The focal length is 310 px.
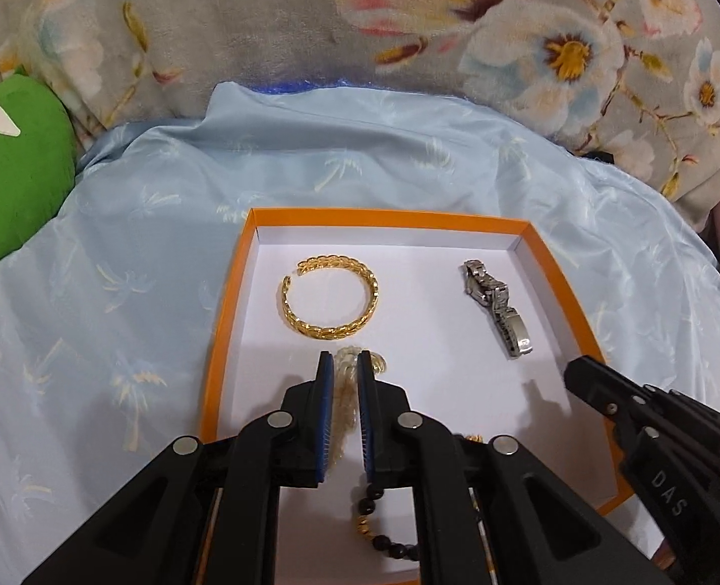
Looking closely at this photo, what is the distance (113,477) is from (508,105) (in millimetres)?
478

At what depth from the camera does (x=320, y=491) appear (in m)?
0.118

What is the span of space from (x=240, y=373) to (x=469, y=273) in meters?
0.158

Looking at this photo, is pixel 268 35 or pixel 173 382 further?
pixel 268 35

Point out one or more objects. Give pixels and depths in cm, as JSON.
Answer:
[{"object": "blue bedsheet", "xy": [93, 305], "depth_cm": 15.1}, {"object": "orange-rimmed white tray", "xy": [224, 335], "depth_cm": 13.6}]

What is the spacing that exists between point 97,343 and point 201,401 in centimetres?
8.5

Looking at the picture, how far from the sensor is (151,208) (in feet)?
0.704

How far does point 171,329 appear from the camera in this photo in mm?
157

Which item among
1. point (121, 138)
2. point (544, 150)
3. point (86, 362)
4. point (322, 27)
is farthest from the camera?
point (121, 138)

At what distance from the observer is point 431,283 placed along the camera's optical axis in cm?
20.0

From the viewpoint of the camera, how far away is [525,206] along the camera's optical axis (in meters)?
0.241

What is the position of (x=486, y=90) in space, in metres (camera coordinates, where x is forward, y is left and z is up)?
(0.279, -0.149, 0.229)

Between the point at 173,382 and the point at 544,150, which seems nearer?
the point at 173,382

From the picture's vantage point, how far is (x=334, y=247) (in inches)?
8.20

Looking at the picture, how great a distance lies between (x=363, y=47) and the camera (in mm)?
241

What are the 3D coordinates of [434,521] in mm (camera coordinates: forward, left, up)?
(44, -14, -42)

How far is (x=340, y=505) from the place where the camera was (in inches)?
4.51

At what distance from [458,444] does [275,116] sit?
0.895 feet
